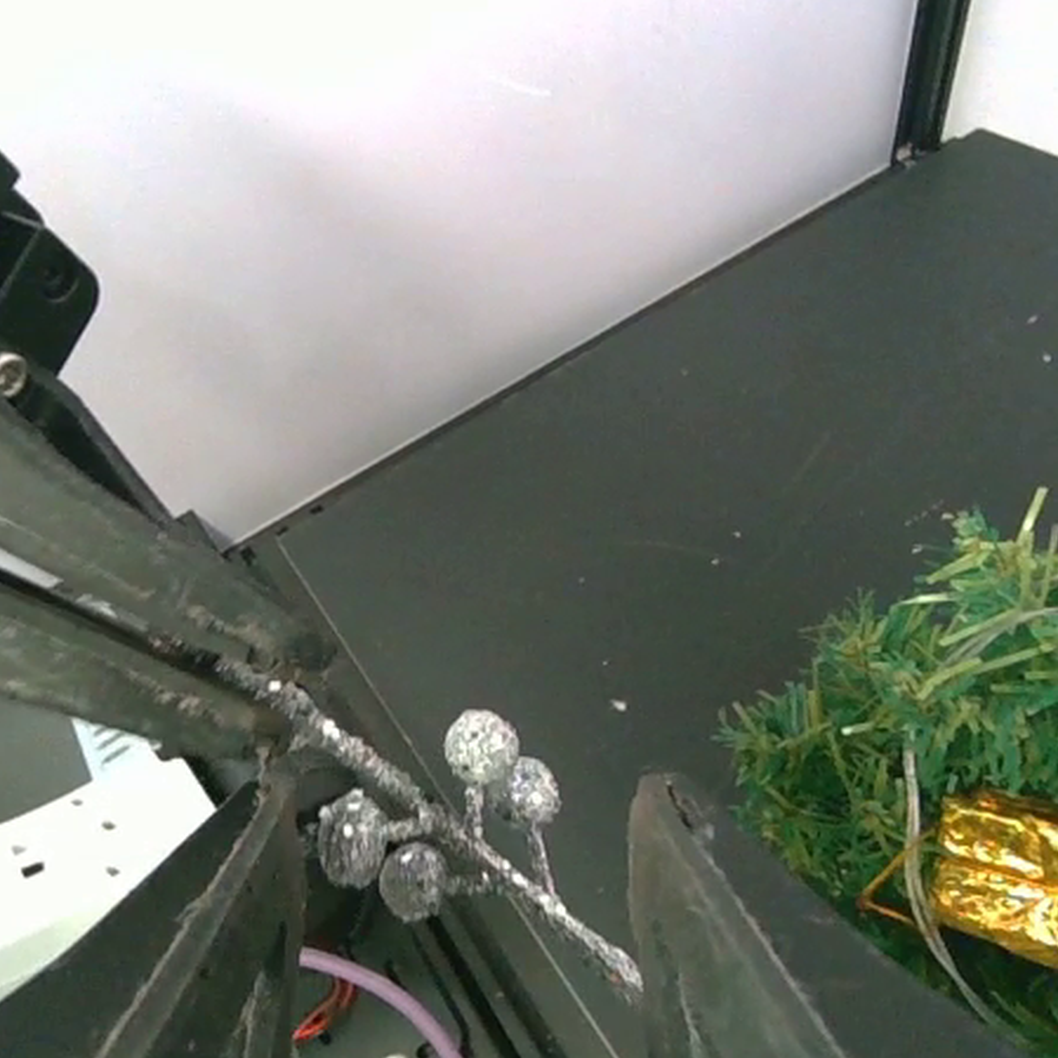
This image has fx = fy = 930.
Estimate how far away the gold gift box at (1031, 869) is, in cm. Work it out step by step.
Physical span ≈ 3.4 cm
Endpoints: (1007, 949), (1051, 807)
Span in pixels = sqrt((1051 - 1007)^2 + (949 - 807)^2) = 149 px
Depth = focal length * physical span / span in pixels = 930 * 3.4 / 149 = 21.2 cm
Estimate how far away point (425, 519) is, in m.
0.64
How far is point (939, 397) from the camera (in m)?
0.61
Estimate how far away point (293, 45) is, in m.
0.52
